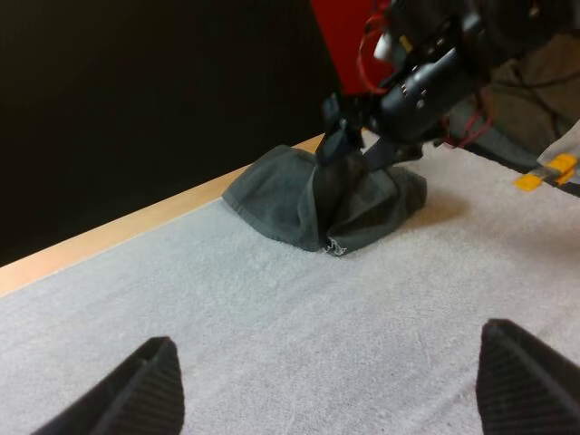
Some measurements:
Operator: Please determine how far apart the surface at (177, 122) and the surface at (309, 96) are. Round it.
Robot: 11 inches
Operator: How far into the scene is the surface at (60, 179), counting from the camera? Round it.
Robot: 32 inches
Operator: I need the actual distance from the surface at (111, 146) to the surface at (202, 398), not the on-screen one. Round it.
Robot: 19 inches
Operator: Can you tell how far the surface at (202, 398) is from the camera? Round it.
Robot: 19 inches
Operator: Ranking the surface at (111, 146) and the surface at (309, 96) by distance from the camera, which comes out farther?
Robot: the surface at (309, 96)
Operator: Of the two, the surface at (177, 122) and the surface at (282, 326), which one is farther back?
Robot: the surface at (177, 122)
